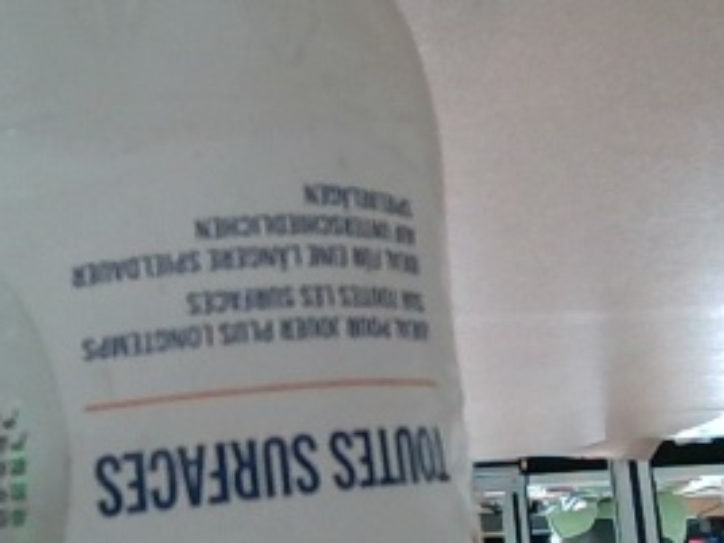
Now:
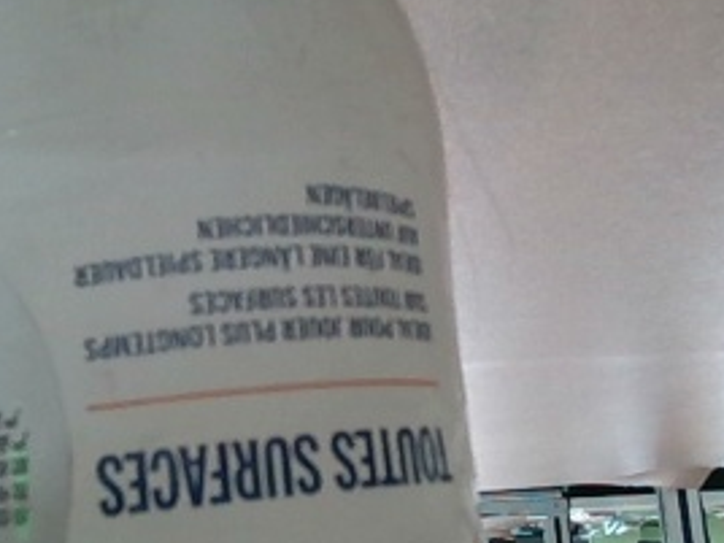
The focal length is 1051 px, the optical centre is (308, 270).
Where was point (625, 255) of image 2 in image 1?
[577, 200]
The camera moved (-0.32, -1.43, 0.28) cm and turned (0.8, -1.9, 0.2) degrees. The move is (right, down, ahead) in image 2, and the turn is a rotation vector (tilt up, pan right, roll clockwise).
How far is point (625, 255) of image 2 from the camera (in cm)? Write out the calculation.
In image 1: (577, 200)
Lens distortion: small
With the camera's turn undone = (577, 200) rotated by (-0.8, 1.9, -0.2) degrees = (614, 213)
Shift in y = 213 - 255 = -42 px
Pixels from centre = 213 - 270 = -57 px
Depth = (focal length * move down - pixels from centre * move ahead) / shift = (1051 * (-1.43) - (-57) * 0.28) / (-42) = (-1502.93 - (-15.96)) / (-42) = -1486.97 / (-42) = 35.4 cm
